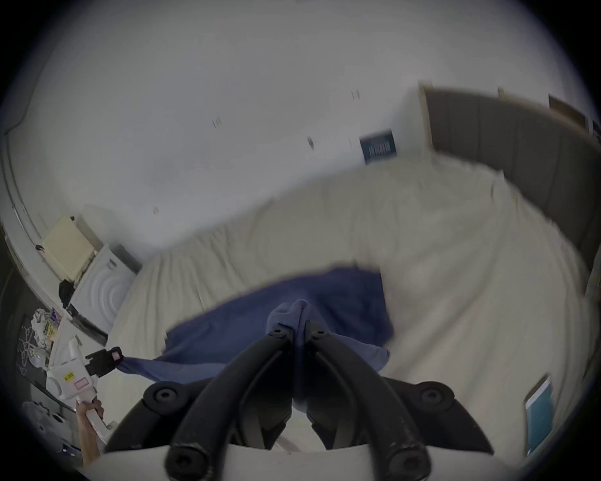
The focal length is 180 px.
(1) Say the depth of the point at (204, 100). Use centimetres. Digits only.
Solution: 57.3
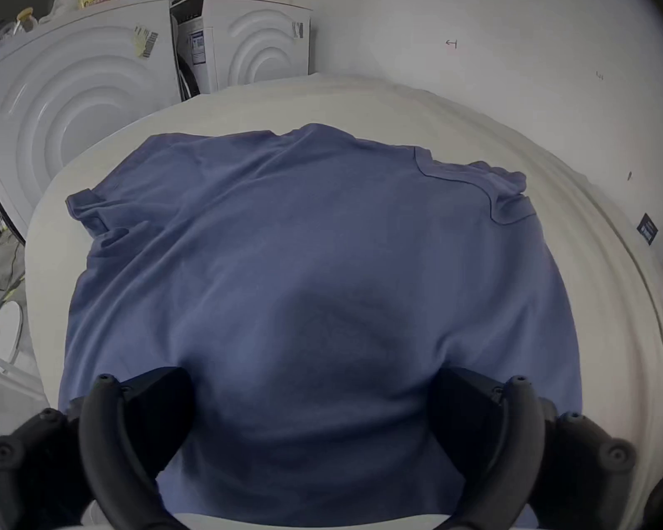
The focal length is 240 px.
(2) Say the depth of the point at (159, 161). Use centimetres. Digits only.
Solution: 17.8
